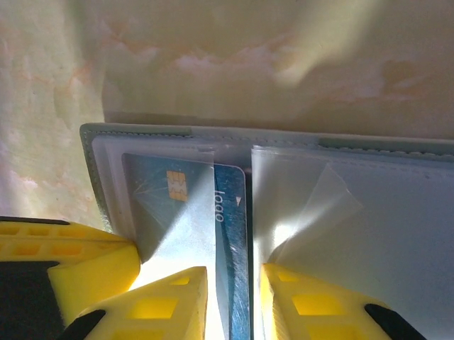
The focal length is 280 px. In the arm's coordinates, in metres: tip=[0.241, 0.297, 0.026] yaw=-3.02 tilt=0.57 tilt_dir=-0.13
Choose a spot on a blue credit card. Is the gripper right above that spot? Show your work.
Blue credit card: at (230, 212)
Going straight down, the gripper lands at: (241, 270)
Gap right in the picture ≈ -0.003 m
Gap up in the picture ≈ 0.022 m
Picture right, in the arm's axes = (cos(yaw), sin(yaw)) = (cos(-3.02), sin(-3.02)) = (-0.993, -0.121)
Picture up, in the arm's axes = (-sin(yaw), cos(yaw)) = (0.121, -0.993)
Move = gap right × picture right + gap up × picture up = -0.003 × (-0.993, -0.121) + 0.022 × (0.121, -0.993) = (0.006, -0.021) m
Target = tip + move = (0.241, 0.297) + (0.006, -0.021) = (0.247, 0.276) m
Distance to move = √(0.006² + (-0.021)²) = 0.022 m
Lined up (within 0.02 m)? 0.022 ≥ 0.02, so no
